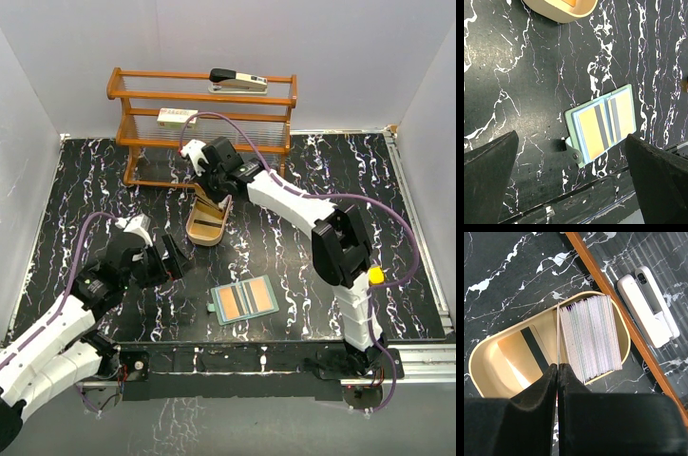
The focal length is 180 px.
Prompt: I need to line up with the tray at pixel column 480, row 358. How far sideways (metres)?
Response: Left: 0.101 meters.

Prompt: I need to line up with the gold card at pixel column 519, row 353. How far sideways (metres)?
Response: Left: 0.057 meters.

